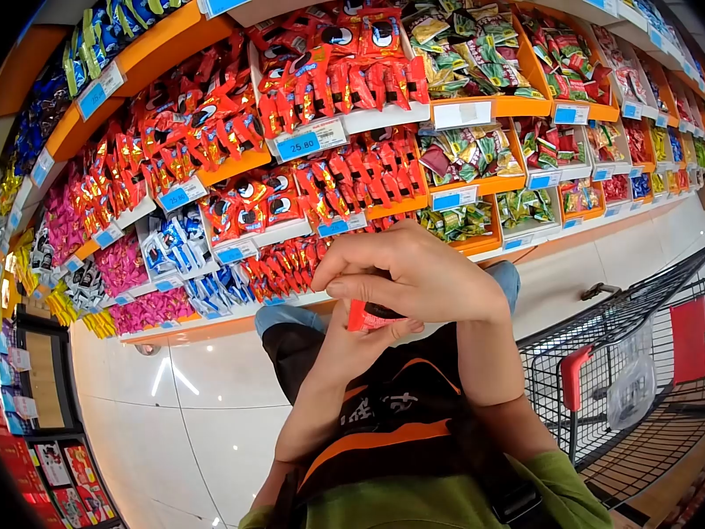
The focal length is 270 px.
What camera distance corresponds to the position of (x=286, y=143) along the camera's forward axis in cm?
32.2

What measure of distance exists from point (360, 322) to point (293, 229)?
305mm

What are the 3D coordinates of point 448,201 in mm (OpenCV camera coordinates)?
(178, -117, 472)

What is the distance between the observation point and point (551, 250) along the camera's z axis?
1144mm

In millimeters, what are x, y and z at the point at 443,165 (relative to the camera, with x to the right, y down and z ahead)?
(164, -180, 450)

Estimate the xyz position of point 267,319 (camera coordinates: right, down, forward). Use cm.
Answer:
(-21.9, 14.1, 66.3)

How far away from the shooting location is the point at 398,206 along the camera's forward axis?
45.8 cm

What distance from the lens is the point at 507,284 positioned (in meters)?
0.559

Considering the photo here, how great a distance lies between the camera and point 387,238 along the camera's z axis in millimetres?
169

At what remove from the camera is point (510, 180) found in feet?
1.456

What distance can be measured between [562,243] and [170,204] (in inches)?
63.80

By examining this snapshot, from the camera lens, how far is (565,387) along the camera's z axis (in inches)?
10.56

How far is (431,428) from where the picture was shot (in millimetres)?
236

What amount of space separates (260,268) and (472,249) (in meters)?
0.534

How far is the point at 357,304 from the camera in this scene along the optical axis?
219mm

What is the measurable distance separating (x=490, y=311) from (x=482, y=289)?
1.9cm

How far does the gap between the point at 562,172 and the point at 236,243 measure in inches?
26.69

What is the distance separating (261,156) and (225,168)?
61mm
